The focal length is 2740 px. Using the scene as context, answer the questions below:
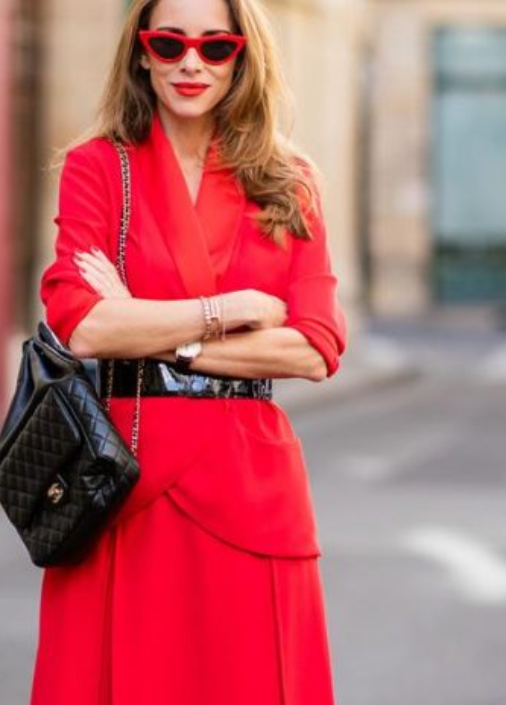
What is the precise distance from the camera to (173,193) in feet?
14.0

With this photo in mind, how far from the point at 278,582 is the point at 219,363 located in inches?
13.8

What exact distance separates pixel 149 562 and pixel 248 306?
42 centimetres

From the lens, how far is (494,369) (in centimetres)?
2772

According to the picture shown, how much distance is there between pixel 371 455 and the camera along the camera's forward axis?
57.4ft

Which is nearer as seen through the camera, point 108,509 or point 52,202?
point 108,509

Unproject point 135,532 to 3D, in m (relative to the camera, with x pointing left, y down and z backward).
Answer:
(0.18, 0.28, -4.20)

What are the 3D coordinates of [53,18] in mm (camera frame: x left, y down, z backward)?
(1558, -2604, -21591)

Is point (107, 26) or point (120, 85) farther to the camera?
point (107, 26)

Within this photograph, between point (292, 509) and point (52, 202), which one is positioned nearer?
point (292, 509)

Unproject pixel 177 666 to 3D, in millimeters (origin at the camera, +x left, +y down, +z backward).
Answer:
(117, 483, -4201)

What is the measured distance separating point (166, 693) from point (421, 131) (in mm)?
33148

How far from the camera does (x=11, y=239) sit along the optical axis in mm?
20798

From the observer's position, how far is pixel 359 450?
703 inches

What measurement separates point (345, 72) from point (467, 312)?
21.6 ft

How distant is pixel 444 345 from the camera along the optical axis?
32306mm

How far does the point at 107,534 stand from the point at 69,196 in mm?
524

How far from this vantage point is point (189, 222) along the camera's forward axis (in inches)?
168

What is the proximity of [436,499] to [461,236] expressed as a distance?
22681 millimetres

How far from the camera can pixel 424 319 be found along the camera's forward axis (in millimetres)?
36804

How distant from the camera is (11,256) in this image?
20759 millimetres
